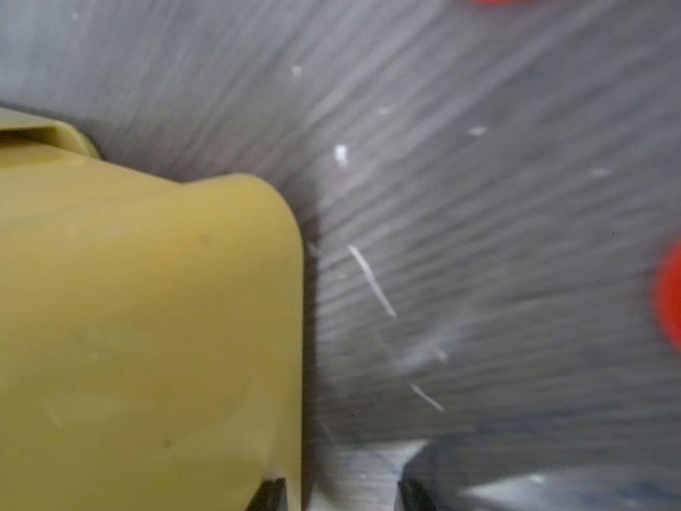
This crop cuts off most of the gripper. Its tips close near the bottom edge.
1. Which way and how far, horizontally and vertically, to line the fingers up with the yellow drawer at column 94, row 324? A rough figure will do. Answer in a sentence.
That's 4 cm left and 6 cm up.
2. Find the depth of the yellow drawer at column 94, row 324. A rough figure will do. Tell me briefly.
5 cm, roughly.
